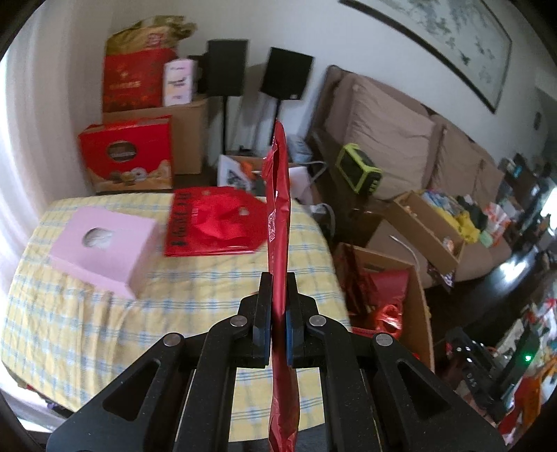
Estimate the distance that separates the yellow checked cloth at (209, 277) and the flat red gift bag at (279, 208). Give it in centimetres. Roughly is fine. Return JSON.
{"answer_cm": 21}
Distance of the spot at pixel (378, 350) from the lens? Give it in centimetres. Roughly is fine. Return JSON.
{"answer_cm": 6}
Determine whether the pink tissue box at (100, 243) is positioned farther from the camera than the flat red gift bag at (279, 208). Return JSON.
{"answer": true}
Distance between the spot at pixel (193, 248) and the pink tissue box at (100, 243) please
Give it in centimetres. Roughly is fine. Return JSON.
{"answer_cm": 14}
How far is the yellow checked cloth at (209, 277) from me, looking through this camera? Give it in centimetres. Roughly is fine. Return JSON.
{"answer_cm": 27}
